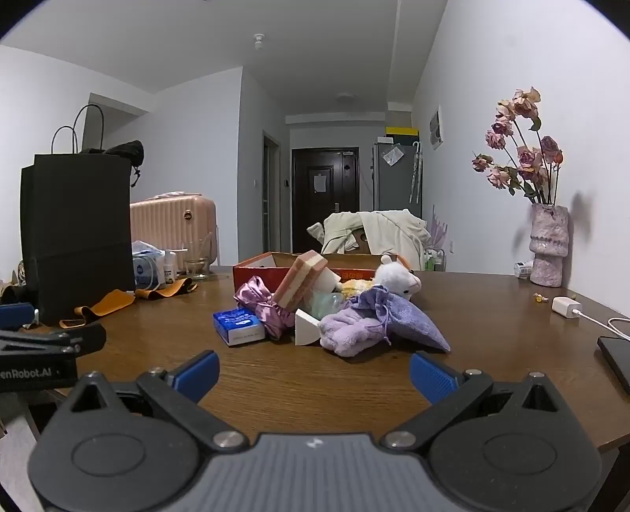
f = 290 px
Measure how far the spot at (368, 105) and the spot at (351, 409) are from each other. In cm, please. about 464.9 centimeters
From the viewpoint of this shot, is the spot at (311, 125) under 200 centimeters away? no
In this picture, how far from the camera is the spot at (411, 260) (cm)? about 130.9 centimeters
